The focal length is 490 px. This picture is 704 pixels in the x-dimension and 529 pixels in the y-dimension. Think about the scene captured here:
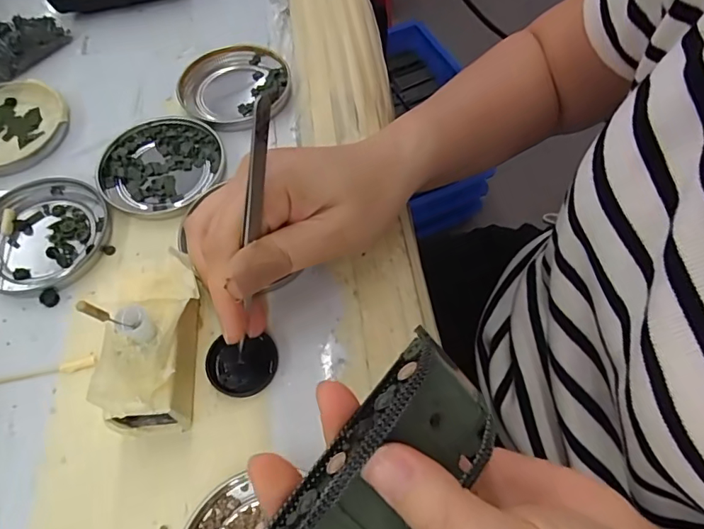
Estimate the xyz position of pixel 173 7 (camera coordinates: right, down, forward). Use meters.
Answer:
(-0.149, -0.214, 0.410)

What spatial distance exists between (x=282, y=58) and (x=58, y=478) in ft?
0.986

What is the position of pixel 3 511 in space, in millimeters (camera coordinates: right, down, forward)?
(-160, 114, 226)

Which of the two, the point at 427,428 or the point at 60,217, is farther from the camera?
the point at 60,217

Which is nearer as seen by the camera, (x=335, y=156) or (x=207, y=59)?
(x=335, y=156)

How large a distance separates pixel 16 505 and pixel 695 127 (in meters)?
0.347

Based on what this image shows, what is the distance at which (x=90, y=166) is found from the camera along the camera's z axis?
323 millimetres

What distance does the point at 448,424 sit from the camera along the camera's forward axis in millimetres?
171

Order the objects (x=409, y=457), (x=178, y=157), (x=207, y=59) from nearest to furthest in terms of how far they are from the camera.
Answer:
(x=409, y=457)
(x=178, y=157)
(x=207, y=59)

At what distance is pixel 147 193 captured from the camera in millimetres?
311

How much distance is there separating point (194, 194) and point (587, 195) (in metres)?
0.228

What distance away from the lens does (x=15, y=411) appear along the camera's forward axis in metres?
0.248

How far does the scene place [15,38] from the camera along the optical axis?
363 mm

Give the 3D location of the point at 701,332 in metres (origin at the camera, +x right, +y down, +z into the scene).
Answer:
(0.137, 0.027, 0.192)

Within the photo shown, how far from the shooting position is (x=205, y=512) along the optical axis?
0.223 m

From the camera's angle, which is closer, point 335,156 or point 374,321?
point 335,156

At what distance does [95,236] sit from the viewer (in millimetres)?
296

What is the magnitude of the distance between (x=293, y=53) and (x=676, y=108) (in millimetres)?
258

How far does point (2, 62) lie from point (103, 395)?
293 mm

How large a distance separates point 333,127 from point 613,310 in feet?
0.671

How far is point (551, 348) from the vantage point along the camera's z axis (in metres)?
0.302

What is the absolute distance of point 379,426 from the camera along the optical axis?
0.503ft

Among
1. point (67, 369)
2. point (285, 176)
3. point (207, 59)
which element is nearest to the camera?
point (285, 176)
